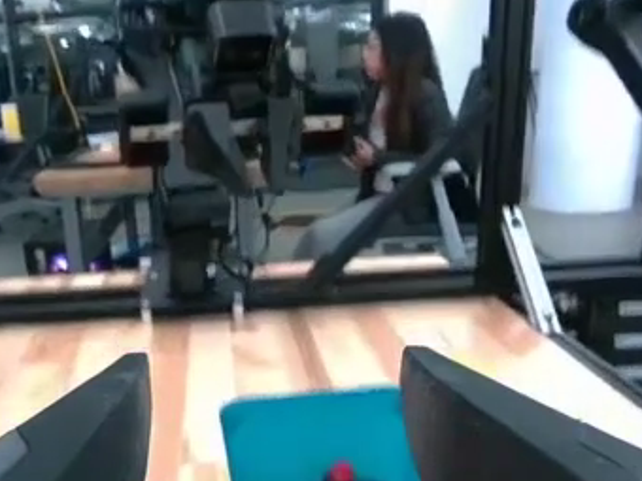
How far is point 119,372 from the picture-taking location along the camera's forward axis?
91 mm

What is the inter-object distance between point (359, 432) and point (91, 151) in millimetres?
2036

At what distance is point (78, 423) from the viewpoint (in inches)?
2.79

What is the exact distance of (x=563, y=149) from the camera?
4166 millimetres

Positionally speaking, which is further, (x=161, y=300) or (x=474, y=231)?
(x=474, y=231)

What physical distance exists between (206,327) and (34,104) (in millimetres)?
3658

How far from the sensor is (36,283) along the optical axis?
0.791 m

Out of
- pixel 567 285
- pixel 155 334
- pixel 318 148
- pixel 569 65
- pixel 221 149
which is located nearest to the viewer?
pixel 221 149

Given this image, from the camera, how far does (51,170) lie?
1.970 metres

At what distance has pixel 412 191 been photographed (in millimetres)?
749

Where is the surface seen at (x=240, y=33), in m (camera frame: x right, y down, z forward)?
(-0.059, -0.150, 0.445)

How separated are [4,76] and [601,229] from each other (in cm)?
413.4

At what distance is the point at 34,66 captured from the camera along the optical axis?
4306mm

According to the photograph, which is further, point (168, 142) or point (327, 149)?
point (327, 149)

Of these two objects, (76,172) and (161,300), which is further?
(76,172)

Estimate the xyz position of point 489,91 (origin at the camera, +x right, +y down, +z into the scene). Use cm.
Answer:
(18.2, -16.4, 72.7)

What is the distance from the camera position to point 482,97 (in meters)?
0.732

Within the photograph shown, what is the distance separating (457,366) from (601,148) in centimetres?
441.7

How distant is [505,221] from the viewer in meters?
0.757

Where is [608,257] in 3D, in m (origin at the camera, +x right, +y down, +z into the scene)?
(0.369, 0.024, 0.871)

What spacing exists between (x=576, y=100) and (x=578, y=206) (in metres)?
0.664

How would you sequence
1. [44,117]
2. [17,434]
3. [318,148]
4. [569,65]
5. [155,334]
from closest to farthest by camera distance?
[17,434]
[318,148]
[155,334]
[44,117]
[569,65]

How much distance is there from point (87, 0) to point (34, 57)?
1.871ft
